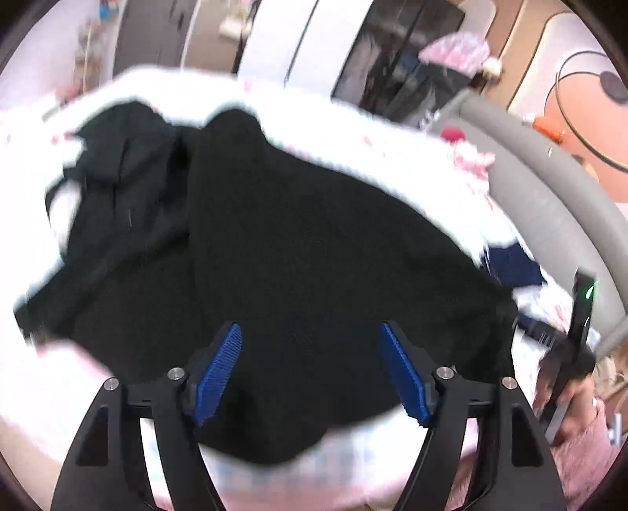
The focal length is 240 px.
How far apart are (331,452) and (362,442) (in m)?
0.04

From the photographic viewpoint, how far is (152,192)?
246 mm

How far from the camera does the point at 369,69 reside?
1461 mm

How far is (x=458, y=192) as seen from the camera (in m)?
0.72

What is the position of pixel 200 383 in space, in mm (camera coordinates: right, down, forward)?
(-35, 39, 66)

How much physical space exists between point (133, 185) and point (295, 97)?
37.92 inches

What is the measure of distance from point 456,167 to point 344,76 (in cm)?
133.2

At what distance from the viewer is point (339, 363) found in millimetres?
196

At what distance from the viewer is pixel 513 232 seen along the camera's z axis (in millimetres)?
660

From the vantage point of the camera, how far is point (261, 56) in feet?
4.31

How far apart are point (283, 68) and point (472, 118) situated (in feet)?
4.58

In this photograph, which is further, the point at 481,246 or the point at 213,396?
the point at 481,246

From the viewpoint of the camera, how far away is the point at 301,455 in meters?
0.17

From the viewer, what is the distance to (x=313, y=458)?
0.17 m

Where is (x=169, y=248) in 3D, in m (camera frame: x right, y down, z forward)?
(-0.152, -0.016, 0.233)

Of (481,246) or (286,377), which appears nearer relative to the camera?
(286,377)

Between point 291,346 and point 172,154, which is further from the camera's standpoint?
point 172,154
